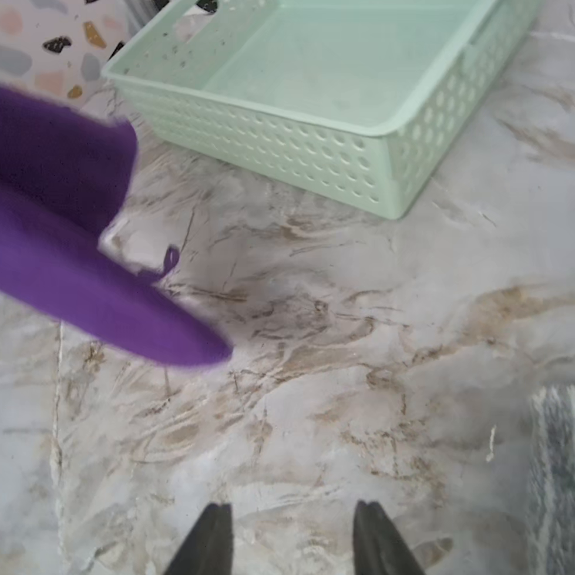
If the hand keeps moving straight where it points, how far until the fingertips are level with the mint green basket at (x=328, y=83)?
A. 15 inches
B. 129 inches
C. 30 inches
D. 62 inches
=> A.
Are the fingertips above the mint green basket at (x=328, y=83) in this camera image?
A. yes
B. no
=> B.
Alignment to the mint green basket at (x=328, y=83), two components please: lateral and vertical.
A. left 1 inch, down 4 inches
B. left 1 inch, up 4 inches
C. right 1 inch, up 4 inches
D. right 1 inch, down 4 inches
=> C.
